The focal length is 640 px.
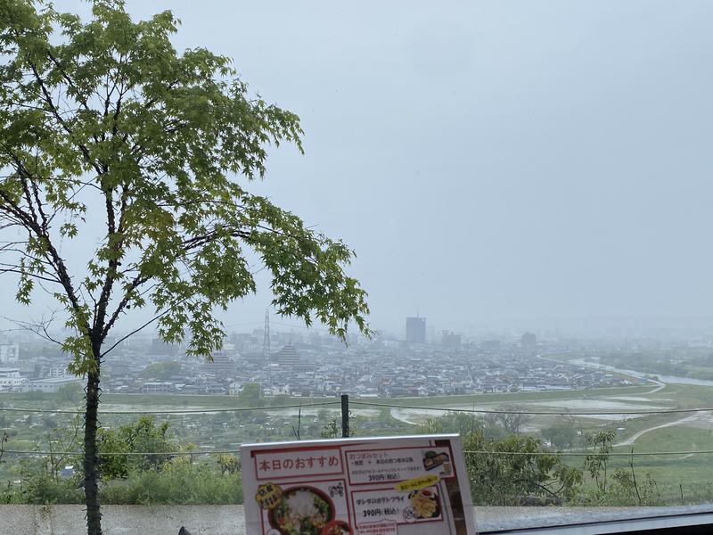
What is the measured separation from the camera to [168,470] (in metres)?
2.69

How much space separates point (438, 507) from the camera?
4.16 ft

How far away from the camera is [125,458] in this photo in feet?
8.96

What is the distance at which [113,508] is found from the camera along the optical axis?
2691mm

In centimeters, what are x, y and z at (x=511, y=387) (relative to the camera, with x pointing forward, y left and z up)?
(321, -78, -60)

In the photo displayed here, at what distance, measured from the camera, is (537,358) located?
3.41 m

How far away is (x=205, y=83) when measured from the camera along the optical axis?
9.39ft

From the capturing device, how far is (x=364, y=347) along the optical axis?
3100mm

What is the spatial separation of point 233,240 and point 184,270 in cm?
28

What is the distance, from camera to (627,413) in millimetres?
3234

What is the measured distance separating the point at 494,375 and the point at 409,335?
0.47 m

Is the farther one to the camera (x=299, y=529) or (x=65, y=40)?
(x=65, y=40)

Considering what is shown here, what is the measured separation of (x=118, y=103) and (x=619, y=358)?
9.38 feet

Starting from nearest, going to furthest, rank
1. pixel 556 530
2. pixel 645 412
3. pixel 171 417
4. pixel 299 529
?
1. pixel 299 529
2. pixel 556 530
3. pixel 171 417
4. pixel 645 412

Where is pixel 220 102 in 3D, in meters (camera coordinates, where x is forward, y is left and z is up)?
(2.78, 0.59, 0.72)

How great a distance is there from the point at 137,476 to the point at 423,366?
4.65ft

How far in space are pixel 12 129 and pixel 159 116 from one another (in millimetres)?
587

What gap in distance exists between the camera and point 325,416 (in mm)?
2838

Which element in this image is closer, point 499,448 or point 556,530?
point 556,530

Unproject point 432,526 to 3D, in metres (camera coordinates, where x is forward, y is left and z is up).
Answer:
(1.25, -0.15, -0.51)

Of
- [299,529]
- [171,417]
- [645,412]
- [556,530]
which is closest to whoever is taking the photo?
[299,529]

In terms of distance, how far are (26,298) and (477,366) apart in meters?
2.13
